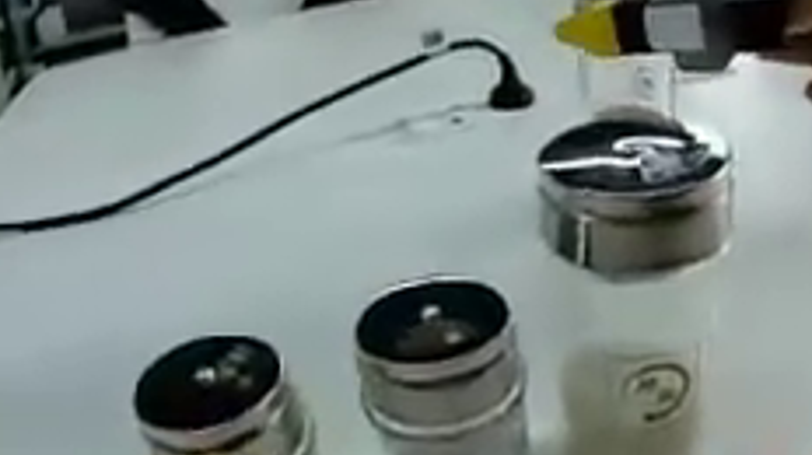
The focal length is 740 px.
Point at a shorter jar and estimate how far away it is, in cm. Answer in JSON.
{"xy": [439, 341], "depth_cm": 18.8}
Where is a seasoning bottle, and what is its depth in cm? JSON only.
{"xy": [631, 183], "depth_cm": 18.8}
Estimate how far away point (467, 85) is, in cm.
67.1
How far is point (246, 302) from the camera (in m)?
0.375
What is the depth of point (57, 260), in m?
0.432
